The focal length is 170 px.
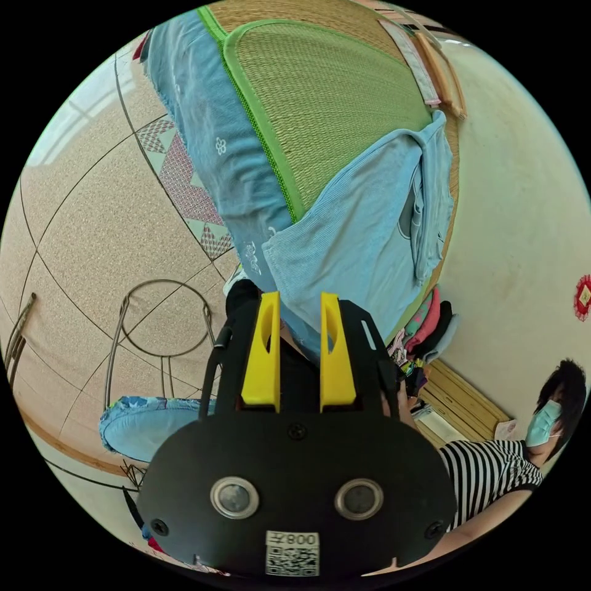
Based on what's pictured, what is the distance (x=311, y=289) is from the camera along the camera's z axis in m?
0.281

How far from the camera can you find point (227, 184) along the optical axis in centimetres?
21.4

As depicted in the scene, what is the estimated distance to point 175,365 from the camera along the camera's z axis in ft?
2.906

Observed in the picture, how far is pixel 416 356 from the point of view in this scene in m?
1.054

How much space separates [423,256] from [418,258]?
0.022 meters

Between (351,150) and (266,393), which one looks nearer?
(266,393)

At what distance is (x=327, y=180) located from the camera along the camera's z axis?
0.639ft

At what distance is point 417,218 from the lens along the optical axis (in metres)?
0.387

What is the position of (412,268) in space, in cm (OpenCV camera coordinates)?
(44.0, -12.4, 58.3)

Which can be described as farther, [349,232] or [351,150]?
[349,232]

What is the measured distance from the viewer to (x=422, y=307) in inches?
40.86

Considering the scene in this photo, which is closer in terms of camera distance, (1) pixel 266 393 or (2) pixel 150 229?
(1) pixel 266 393

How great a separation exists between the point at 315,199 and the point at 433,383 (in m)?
2.093

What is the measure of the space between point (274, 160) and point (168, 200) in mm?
640

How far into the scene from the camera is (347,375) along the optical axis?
71mm

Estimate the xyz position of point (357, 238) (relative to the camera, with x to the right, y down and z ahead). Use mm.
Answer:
(103, -109, 283)

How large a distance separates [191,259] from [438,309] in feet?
5.032

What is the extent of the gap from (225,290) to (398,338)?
105.5 centimetres

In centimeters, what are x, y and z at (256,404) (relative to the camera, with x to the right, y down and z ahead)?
(-1.8, 4.2, 6.2)

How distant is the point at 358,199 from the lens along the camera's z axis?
237mm

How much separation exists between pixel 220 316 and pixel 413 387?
3.963ft

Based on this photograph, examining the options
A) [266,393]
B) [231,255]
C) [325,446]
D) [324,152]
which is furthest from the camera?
[231,255]

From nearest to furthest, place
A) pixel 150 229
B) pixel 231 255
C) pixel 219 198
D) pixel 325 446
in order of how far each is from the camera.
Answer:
pixel 325 446 < pixel 219 198 < pixel 150 229 < pixel 231 255
